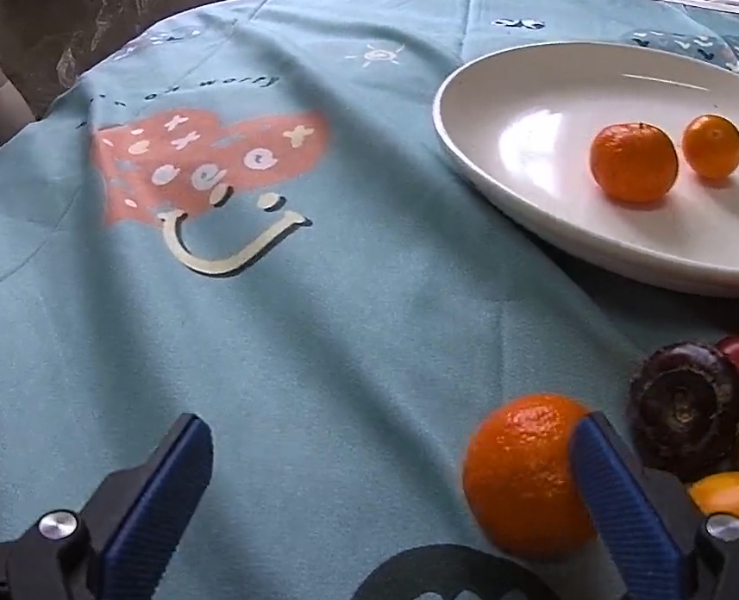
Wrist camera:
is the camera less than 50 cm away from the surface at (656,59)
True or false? true
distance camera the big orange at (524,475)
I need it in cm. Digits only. 12.5
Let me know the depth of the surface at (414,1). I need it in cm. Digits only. 51.5
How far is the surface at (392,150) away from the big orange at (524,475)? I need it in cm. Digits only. 18.2
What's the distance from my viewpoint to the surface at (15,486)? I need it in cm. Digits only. 14.4
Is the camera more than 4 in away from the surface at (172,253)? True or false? true
